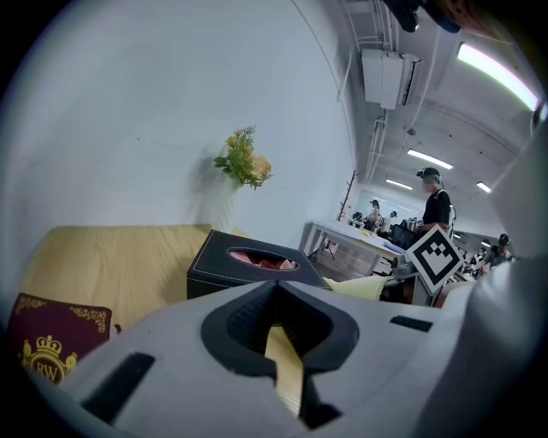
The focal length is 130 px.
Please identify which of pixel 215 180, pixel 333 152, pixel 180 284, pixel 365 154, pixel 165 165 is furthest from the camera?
pixel 365 154

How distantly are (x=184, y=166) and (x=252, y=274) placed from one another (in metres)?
0.368

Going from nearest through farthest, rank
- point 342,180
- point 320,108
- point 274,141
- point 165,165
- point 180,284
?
point 180,284
point 165,165
point 274,141
point 320,108
point 342,180

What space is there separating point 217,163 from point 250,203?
0.277 m

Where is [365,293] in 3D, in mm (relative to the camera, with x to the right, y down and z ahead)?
(121, 100, 136)

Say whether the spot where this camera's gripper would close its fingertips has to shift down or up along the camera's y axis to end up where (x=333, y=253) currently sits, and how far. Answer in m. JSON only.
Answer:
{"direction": "down", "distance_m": 0.726}

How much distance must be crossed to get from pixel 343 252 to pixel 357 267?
0.640 m

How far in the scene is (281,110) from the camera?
0.527m

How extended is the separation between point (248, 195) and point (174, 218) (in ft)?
1.052

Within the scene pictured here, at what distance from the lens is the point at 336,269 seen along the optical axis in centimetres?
211.8

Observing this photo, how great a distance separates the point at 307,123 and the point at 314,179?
1.619ft

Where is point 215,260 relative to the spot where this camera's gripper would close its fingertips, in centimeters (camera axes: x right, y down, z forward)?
(-8.5, 0.2, 4.8)

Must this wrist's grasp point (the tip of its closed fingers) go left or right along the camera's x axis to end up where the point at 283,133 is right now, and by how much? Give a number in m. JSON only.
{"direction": "right", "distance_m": 0.045}

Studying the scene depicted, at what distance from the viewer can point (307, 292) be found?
0.083 metres

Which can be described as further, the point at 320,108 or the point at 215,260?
the point at 320,108

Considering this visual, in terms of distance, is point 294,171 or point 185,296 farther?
point 294,171

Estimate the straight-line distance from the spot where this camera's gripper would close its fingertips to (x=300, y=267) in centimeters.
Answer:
12.2

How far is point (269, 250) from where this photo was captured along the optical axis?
9.42 inches

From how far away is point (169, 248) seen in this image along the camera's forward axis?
0.258 metres

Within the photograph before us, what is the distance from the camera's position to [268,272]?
178mm

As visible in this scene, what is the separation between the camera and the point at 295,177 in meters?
0.854

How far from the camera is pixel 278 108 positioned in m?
0.508

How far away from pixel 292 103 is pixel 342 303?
84.4 centimetres

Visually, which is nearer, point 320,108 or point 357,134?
point 320,108

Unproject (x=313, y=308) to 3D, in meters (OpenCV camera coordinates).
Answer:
(0.023, 0.052, 0.064)

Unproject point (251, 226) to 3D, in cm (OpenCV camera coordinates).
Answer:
(-11.7, 4.1, 66.5)

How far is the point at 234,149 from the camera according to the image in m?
0.326
